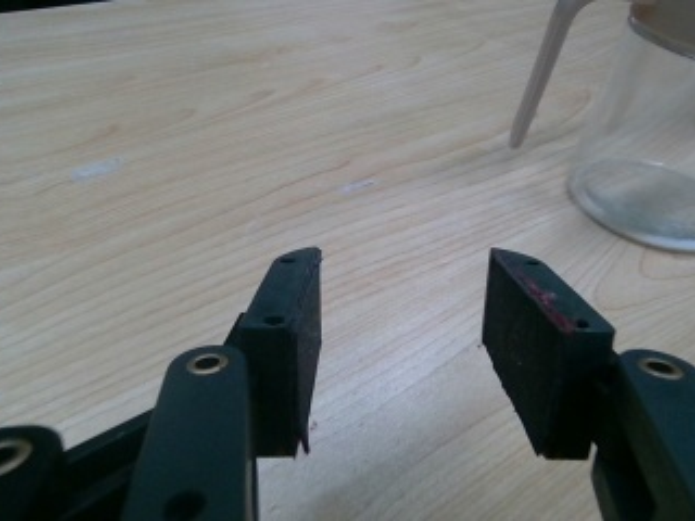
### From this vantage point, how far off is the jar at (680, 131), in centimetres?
Roughly 16.6 centimetres

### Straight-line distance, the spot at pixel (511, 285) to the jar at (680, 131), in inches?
Roughly 5.1 inches

